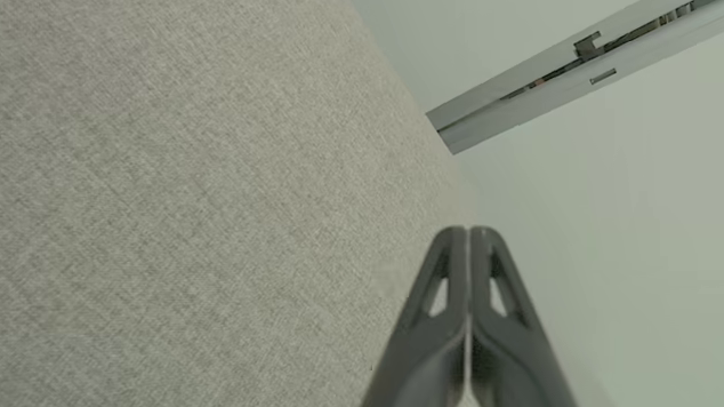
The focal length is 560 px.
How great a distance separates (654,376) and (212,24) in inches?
39.02

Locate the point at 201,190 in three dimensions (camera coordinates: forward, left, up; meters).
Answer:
(0.232, 0.063, 0.005)

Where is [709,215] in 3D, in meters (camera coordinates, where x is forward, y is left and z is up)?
(0.755, -0.514, -0.017)

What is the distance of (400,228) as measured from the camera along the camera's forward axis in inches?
13.41

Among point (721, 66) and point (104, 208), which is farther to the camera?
point (721, 66)

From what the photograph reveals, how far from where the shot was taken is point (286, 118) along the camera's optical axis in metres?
0.293

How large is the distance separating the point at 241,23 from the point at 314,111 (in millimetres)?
58

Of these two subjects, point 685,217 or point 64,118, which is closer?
point 64,118

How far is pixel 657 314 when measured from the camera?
87.3 cm

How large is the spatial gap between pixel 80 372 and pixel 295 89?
0.182 meters

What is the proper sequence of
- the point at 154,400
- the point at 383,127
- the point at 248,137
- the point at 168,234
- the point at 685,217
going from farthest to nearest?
the point at 685,217 > the point at 383,127 > the point at 248,137 > the point at 168,234 > the point at 154,400

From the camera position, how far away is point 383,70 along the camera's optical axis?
1.387 feet

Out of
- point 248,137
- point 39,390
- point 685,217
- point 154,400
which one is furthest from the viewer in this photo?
point 685,217

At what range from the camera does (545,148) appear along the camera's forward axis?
0.775 metres

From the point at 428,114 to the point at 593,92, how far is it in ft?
0.762

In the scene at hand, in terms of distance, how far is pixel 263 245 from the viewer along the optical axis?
0.246 metres

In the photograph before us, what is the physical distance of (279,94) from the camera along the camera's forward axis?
29.7cm

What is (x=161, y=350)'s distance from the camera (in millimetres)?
195

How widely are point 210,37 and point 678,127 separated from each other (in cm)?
66.1

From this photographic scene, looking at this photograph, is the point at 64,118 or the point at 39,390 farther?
the point at 64,118

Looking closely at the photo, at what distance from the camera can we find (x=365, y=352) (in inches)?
10.56

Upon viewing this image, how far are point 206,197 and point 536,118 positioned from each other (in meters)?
0.620

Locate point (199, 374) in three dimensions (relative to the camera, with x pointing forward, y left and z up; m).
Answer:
(0.201, 0.056, -0.059)
